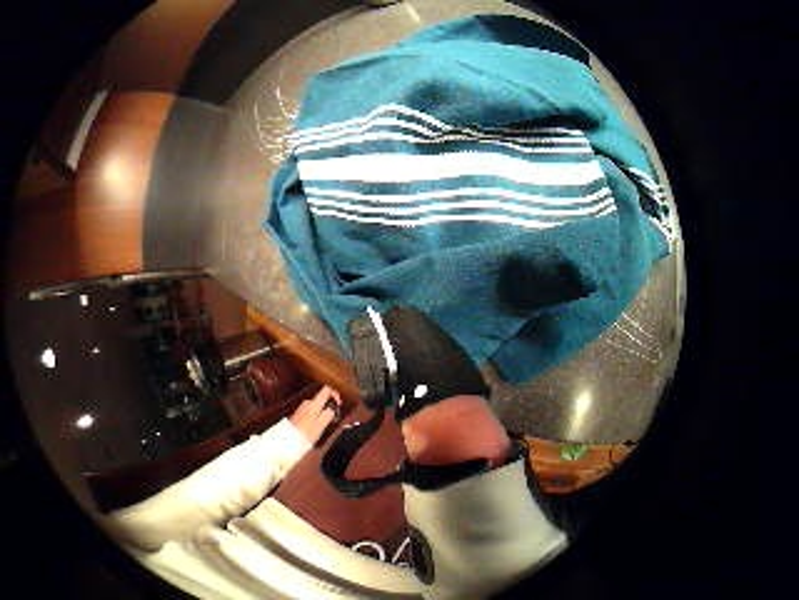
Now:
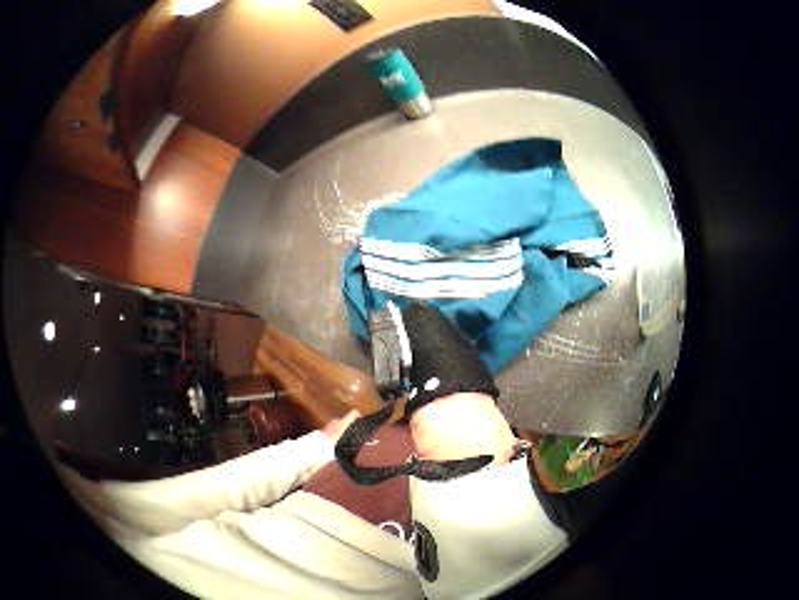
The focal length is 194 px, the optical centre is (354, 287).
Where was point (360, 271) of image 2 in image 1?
[299, 191]
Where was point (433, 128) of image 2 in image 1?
[406, 11]
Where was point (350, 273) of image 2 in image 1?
[284, 198]
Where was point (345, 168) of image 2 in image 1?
[290, 70]
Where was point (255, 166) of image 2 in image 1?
[194, 106]
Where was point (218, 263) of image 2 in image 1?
[164, 227]
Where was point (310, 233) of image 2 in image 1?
[251, 160]
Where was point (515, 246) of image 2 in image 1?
[580, 141]
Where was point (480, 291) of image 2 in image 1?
[533, 213]
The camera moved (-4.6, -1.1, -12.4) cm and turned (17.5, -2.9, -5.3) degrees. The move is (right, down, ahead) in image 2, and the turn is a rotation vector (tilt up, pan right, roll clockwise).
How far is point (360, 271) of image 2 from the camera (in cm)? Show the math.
Same point in image 1: (299, 191)
Lens distortion: too large to triangulate
Depth by eye ≈ 31.8 cm
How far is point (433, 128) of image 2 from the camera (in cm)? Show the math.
Same point in image 1: (406, 11)
Lens distortion: too large to triangulate
Depth by eye ≈ 30.7 cm
